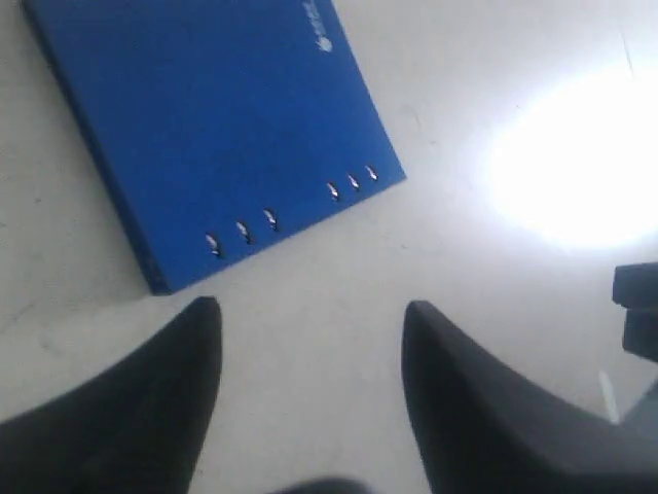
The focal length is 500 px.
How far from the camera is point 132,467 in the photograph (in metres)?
0.063

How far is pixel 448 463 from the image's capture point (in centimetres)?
9.2

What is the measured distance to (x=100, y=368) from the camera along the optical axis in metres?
0.243

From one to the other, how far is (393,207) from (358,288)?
0.072 metres

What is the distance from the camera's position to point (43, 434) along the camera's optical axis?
0.060 metres

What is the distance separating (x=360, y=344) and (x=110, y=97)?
0.679ft

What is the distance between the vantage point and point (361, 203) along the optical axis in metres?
0.354

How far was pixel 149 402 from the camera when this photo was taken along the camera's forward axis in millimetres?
72

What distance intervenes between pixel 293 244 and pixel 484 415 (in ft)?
0.788

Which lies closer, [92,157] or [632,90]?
[92,157]

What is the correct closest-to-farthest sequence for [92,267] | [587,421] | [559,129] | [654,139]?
[587,421] < [92,267] < [559,129] < [654,139]

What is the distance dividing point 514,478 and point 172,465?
0.173 feet

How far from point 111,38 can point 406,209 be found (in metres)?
0.227

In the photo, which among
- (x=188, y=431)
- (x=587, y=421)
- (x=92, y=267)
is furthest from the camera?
(x=92, y=267)

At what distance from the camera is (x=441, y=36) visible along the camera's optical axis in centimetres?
45.6

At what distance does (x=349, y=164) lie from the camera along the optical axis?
32.9cm

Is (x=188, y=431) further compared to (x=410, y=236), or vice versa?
(x=410, y=236)

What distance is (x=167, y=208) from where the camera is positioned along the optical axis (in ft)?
0.837

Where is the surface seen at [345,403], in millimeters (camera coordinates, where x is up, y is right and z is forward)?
(-113, 12, 318)

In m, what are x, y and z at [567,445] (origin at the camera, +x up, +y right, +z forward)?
(-0.027, 0.029, 0.063)

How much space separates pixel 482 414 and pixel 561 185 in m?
0.535

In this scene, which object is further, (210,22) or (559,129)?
(559,129)

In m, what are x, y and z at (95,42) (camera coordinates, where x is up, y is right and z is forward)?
(0.089, -0.114, 0.252)
